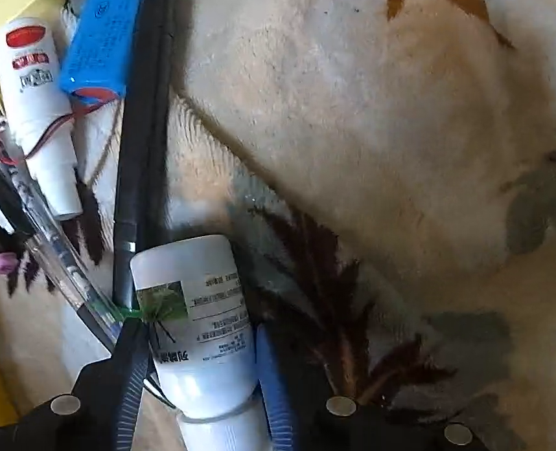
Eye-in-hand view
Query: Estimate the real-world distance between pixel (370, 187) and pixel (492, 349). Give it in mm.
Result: 67 mm
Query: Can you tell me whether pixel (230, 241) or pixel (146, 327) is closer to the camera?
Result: pixel (146, 327)
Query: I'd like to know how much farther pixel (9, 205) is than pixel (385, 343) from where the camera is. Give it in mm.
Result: 25 mm
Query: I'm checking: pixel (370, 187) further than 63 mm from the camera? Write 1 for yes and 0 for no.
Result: 1
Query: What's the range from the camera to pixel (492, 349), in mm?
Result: 112 mm
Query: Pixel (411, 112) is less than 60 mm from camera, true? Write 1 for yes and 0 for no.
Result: 0
